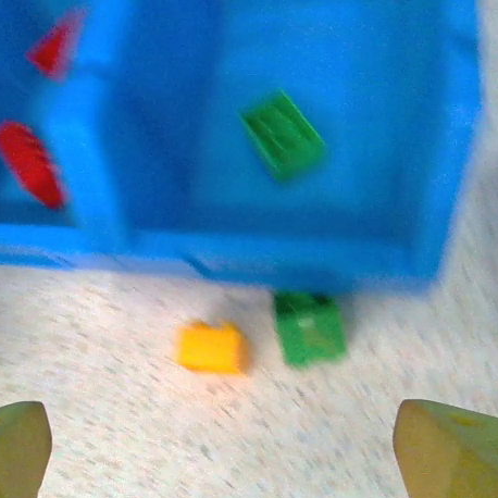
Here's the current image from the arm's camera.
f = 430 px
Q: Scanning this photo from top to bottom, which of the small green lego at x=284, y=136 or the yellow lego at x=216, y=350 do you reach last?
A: the yellow lego
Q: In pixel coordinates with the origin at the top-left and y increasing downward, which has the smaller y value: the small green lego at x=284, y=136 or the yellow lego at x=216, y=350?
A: the small green lego
